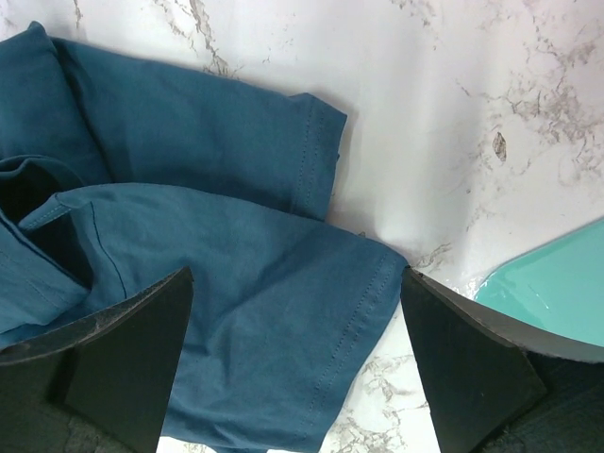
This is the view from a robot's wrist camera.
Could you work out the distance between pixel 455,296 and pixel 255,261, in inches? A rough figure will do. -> 4 inches
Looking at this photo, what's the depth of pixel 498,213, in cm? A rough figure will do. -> 18 centimetres
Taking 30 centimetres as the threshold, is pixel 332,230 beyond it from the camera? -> No
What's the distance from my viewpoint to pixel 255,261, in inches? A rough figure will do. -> 8 inches
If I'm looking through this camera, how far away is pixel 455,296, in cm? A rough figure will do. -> 11 centimetres
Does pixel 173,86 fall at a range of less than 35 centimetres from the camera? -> Yes
